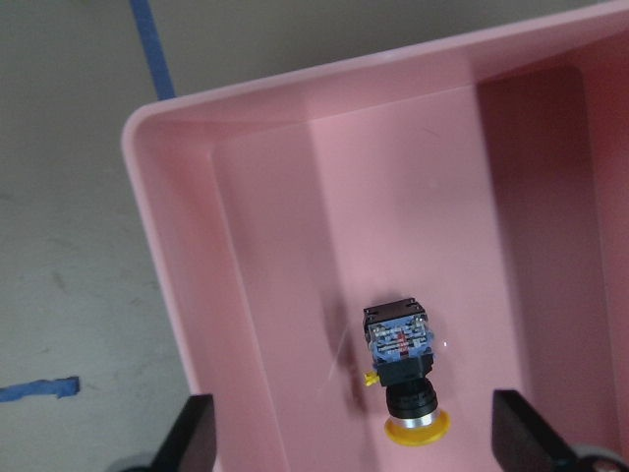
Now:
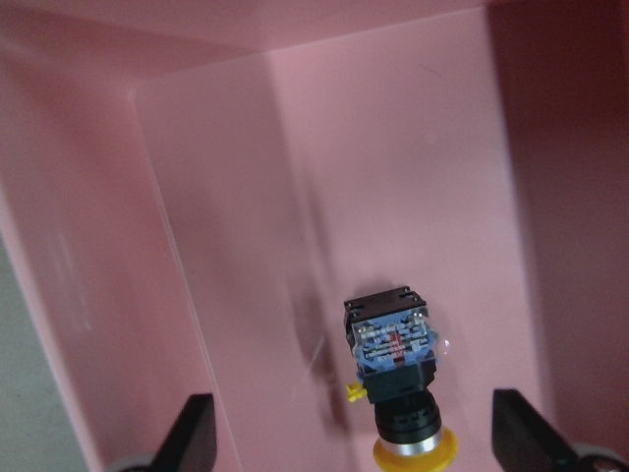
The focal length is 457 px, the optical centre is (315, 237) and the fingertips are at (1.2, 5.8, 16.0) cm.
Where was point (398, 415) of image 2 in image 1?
[403, 396]
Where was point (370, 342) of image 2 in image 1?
[382, 339]
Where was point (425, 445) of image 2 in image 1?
[423, 420]
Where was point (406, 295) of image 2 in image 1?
[411, 304]
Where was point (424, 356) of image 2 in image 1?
[423, 351]
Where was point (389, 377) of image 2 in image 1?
[396, 366]
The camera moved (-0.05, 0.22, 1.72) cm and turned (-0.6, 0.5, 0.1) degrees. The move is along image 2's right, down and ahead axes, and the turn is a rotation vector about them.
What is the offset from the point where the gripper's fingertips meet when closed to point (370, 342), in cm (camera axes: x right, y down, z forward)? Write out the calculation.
Match in image 1: (382, 339)
Lens distortion: small
Corrected for the turn = (382, 339) rotated by (0.6, -0.5, -0.1) degrees = (378, 334)
Parallax in x = 378 − 370 = 8 px, too small to triangulate
Estimated depth ≈ 17.9 cm
Right of the camera = (x − centre x) × depth ÷ focal length = (370 − 315) × 17.9 ÷ 457 = 2.2 cm
Down from the camera = (y − centre y) × depth ÷ focal length = (342 − 237) × 17.9 ÷ 457 = 4.1 cm
Offset = (right, down, depth) − fingertips = (2.2, 4.1, 17.9) − (1.2, 5.8, 16.0) = (1.0, -1.7, 1.9) cm
Between the fingers? no
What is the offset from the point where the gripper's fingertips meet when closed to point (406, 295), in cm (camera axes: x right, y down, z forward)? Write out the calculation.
Match in image 1: (411, 304)
Lens distortion: small
Corrected for the turn = (411, 304) rotated by (0.6, -0.5, -0.1) degrees = (407, 299)
Parallax in y = 299 − 295 = 4 px, too small to triangulate
Estimated depth ≈ 19.9 cm
Right of the camera = (x − centre x) × depth ÷ focal length = (406 − 315) × 19.9 ÷ 457 = 4.0 cm
Down from the camera = (y − centre y) × depth ÷ focal length = (295 − 237) × 19.9 ÷ 457 = 2.5 cm
Offset = (right, down, depth) − fingertips = (4.0, 2.5, 19.9) − (1.2, 5.8, 16.0) = (2.8, -3.3, 3.9) cm
Between the fingers? no
